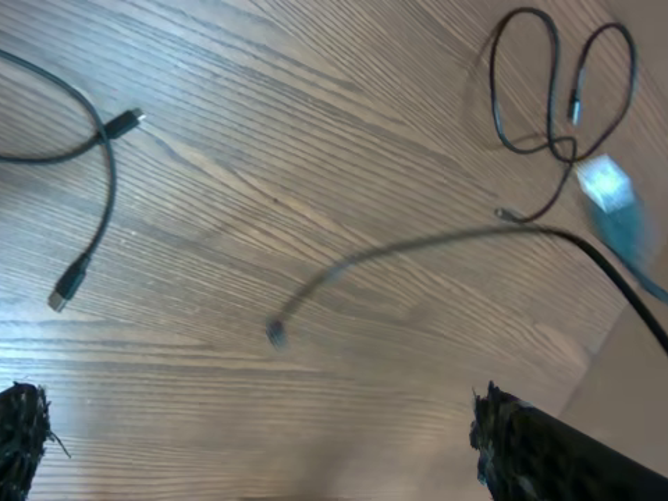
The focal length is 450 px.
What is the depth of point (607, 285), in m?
0.784
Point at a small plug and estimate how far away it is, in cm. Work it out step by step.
Position in the image: (68, 283)
Edge pixels: (52, 308), (87, 255)
Span in pixels = √((87 − 52)² + (308 − 255)²) = 64 px
Physical span ≈ 5.3 cm
Depth = focal length × physical span / span in pixels = 450 × 5.3 / 64 = 37.3 cm
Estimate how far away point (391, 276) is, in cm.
52.8
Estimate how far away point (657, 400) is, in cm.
77.1
